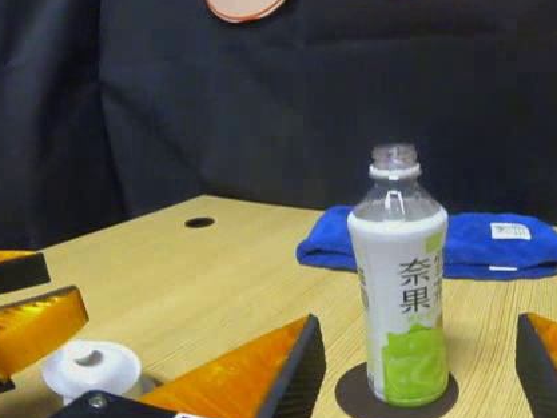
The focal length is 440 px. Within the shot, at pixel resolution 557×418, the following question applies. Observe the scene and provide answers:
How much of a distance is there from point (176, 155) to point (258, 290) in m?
0.483

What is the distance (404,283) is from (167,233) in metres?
0.514

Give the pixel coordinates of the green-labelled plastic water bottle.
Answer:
[400, 279]

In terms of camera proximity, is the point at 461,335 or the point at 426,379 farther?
the point at 461,335

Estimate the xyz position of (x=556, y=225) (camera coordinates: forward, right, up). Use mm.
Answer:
(486, 365, -38)

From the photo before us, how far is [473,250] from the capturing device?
0.440m

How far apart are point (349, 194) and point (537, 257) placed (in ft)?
1.040

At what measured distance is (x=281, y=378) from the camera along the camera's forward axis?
4.60 inches

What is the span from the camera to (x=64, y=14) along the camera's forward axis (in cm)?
82.7

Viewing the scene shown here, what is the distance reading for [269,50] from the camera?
0.639 metres

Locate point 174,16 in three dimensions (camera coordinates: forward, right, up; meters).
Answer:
(0.743, -0.228, 0.400)

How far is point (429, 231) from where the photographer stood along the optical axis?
215 mm

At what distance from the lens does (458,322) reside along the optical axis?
0.365 m

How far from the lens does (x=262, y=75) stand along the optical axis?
2.184ft

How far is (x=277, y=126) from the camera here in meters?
0.688

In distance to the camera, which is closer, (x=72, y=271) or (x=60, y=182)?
(x=72, y=271)

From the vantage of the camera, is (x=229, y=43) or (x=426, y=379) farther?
(x=229, y=43)

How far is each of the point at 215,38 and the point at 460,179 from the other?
1.624 feet
